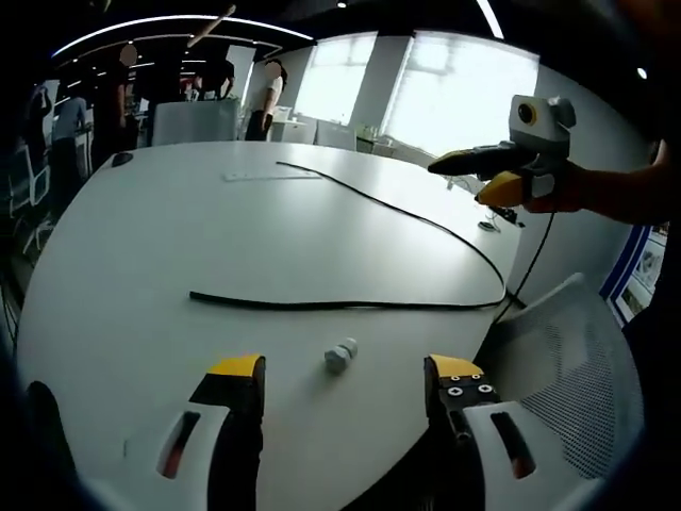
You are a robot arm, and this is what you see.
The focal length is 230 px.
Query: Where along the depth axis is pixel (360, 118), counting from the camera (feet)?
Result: About 9.6 feet.
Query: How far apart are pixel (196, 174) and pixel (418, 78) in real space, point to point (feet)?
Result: roughly 9.9 feet
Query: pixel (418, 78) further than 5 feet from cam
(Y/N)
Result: Y.
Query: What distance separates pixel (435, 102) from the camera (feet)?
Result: Around 6.8 feet.
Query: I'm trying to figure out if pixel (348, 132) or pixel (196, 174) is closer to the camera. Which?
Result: Pixel (196, 174) sits closer.
